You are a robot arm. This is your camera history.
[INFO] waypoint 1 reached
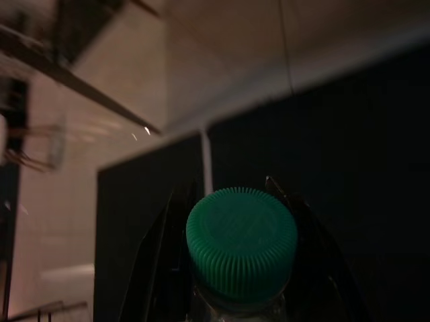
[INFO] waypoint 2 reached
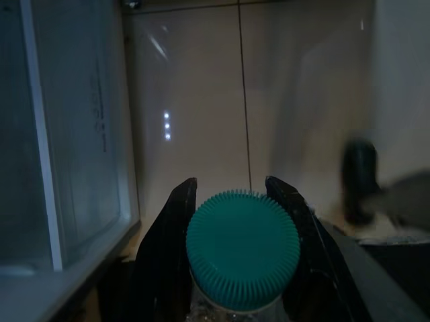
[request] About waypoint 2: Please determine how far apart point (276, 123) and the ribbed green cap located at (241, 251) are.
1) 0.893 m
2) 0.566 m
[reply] 2
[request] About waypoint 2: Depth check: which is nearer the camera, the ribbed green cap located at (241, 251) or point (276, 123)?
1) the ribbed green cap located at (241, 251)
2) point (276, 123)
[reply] 1
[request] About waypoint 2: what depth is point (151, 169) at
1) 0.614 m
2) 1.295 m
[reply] 1
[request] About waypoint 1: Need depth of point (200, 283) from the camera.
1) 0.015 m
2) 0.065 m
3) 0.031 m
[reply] 2
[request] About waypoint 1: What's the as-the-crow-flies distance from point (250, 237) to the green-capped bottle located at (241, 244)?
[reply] 0.003 m.
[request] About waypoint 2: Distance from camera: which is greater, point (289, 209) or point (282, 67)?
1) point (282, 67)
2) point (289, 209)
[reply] 1
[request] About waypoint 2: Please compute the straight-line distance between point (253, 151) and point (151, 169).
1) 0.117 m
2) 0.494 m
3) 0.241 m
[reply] 3
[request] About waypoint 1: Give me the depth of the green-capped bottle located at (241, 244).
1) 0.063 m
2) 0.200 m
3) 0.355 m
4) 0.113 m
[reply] 1
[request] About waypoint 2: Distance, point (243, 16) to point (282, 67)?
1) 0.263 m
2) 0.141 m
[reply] 2
